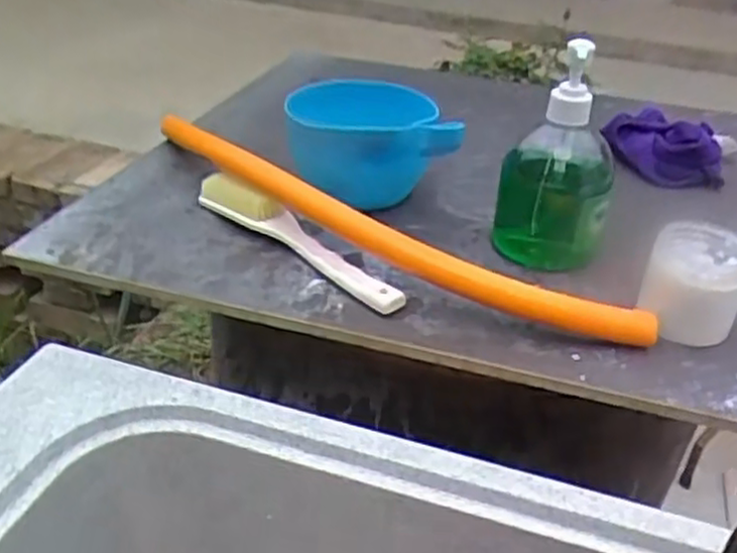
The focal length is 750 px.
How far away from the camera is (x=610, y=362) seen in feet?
1.641

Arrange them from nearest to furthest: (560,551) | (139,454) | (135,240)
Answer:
1. (560,551)
2. (139,454)
3. (135,240)

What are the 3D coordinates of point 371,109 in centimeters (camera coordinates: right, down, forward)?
(0.3, -15.9, 71.1)

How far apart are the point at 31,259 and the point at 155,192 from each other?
0.135 meters

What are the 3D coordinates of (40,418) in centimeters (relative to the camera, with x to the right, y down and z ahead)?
(-21.0, 9.1, 47.9)

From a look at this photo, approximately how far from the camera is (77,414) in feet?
1.588

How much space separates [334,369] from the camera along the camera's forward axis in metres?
0.596

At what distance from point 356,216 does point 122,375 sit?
0.199 m

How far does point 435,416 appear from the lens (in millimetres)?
592

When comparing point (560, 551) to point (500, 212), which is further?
point (500, 212)

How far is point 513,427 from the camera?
0.582 m

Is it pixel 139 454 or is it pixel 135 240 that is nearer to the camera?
pixel 139 454

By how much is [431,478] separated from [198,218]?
0.309m

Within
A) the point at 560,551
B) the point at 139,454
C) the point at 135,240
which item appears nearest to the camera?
the point at 560,551

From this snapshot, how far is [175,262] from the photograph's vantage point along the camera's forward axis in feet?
1.869

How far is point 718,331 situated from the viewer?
53.7 cm

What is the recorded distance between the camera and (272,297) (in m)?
0.542

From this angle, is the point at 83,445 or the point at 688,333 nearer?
the point at 83,445

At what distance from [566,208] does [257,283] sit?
0.251 m

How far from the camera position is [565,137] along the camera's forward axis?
579 mm

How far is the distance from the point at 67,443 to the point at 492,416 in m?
0.306

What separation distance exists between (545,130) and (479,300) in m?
0.152

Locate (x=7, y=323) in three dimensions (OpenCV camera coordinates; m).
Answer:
(-0.914, 0.119, 1.893)
